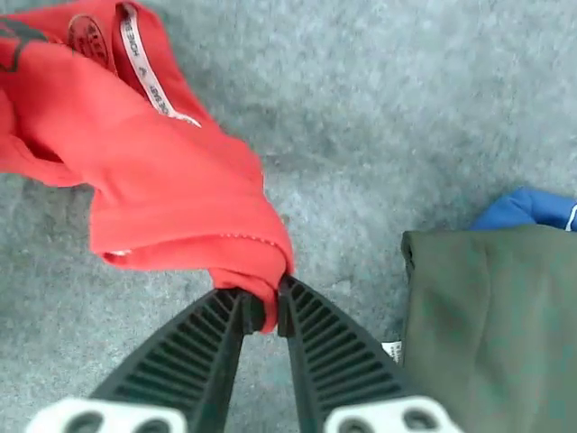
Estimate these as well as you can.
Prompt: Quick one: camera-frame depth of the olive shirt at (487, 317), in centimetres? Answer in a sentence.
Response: Relative to the camera, the olive shirt at (487, 317) sits at a depth of 25.0 cm.

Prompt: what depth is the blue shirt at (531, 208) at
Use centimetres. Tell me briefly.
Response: The depth of the blue shirt at (531, 208) is 27.2 cm.

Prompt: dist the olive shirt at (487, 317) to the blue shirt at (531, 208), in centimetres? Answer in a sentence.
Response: Going straight from the olive shirt at (487, 317) to the blue shirt at (531, 208) covers 8.0 cm.

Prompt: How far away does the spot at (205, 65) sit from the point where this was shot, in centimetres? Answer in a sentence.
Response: The distance between the lens and the spot at (205, 65) is 27.0 cm.

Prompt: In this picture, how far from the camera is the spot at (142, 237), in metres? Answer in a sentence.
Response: The distance between the lens and the spot at (142, 237) is 0.127 m.

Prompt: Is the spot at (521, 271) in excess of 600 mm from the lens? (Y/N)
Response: N

